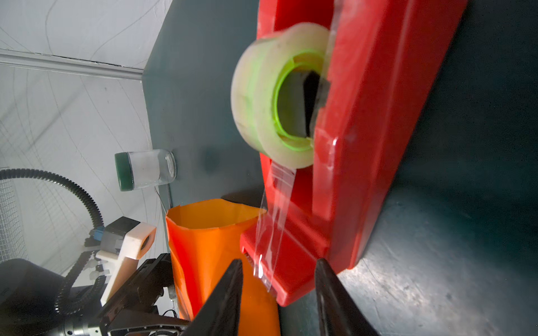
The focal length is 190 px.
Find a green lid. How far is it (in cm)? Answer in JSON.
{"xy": [124, 172], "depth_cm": 41.7}
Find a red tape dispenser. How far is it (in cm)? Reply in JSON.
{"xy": [363, 116], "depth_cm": 6.6}
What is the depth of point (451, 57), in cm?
8.9
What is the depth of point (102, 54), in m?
0.554
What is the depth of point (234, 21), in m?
0.221
